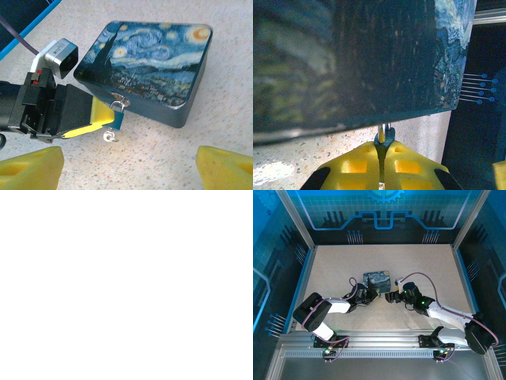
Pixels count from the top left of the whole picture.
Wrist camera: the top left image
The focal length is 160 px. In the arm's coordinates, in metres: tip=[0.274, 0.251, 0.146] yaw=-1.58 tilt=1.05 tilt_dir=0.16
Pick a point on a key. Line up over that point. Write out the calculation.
Key: pixel (110, 135)
Spot straight below the gripper: (158, 176)
Error right in the image ≈ -0.061 m
Error up in the image ≈ 0.053 m
Image right, in the arm's axes = (cos(yaw), sin(yaw)) = (cos(-1.58), sin(-1.58)) = (-0.009, -1.000)
Image up, in the arm's axes = (-sin(yaw), cos(yaw)) = (1.000, -0.009)
Move = error right × image right + error up × image up = -0.061 × (-0.009, -1.000) + 0.053 × (1.000, -0.009) = (0.054, 0.061) m
Target = tip + move = (0.274, 0.251) + (0.054, 0.061) = (0.328, 0.312) m
Length of the move = √(0.054² + 0.061²) = 0.081 m
Lined up before the move (within 0.02 m)? 0.081 ≥ 0.02, so no
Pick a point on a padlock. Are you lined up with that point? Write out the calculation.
Padlock: pixel (118, 118)
Spot straight below the gripper: (158, 176)
Error right in the image ≈ -0.042 m
Error up in the image ≈ 0.069 m
Image right, in the arm's axes = (cos(yaw), sin(yaw)) = (cos(-1.58), sin(-1.58)) = (-0.009, -1.000)
Image up, in the arm's axes = (-sin(yaw), cos(yaw)) = (1.000, -0.009)
Move = error right × image right + error up × image up = -0.042 × (-0.009, -1.000) + 0.069 × (1.000, -0.009) = (0.069, 0.041) m
Target = tip + move = (0.274, 0.251) + (0.069, 0.041) = (0.343, 0.292) m
Length of the move = √(0.069² + 0.041²) = 0.080 m
Lined up (within 0.02 m)? 0.080 ≥ 0.02, so no
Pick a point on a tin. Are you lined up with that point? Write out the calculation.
Tin: pixel (158, 67)
Spot straight below the gripper: (158, 176)
Error right in the image ≈ 0.024 m
Error up in the image ≈ 0.113 m
Image right, in the arm's axes = (cos(yaw), sin(yaw)) = (cos(-1.58), sin(-1.58)) = (-0.009, -1.000)
Image up, in the arm's axes = (-sin(yaw), cos(yaw)) = (1.000, -0.009)
Move = error right × image right + error up × image up = 0.024 × (-0.009, -1.000) + 0.113 × (1.000, -0.009) = (0.113, -0.025) m
Target = tip + move = (0.274, 0.251) + (0.113, -0.025) = (0.387, 0.226) m
Length of the move = √(0.113² + (-0.025)²) = 0.116 m
Lined up (within 0.02 m)? 0.116 ≥ 0.02, so no
